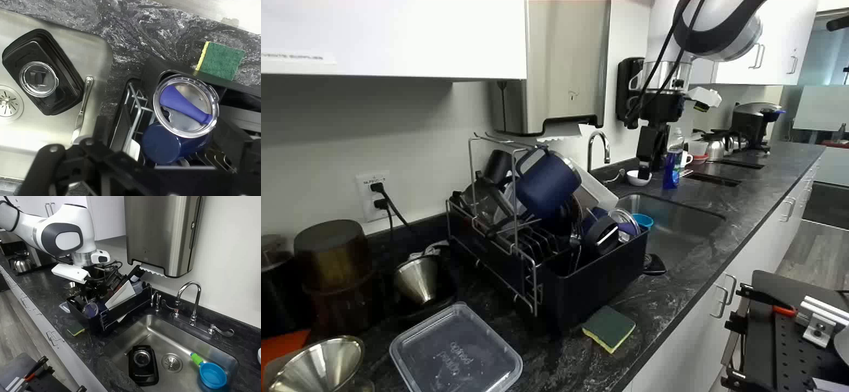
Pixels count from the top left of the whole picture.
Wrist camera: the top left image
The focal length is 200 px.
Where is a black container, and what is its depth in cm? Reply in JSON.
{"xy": [65, 78], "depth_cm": 49.2}
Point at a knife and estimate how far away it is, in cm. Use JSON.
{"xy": [85, 99], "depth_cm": 56.6}
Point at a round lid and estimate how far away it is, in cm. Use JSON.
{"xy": [38, 80], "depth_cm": 48.2}
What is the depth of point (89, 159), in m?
0.11
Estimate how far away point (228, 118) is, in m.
0.25
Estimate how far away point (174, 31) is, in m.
0.39
